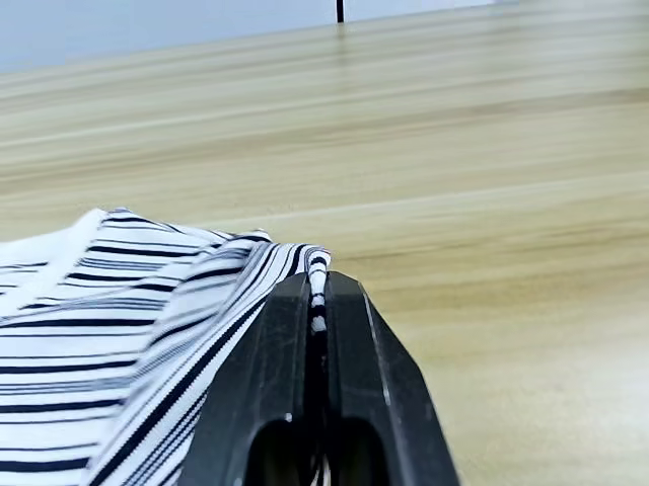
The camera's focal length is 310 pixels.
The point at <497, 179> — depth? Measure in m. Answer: 0.193 meters
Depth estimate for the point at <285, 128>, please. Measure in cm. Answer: 29.4 centimeters
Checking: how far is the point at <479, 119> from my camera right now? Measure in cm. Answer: 25.8 centimeters
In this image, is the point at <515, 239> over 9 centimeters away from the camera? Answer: Yes
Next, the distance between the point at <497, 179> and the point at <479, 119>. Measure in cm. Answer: 9.6 centimeters
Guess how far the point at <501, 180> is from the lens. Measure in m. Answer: 0.191 meters
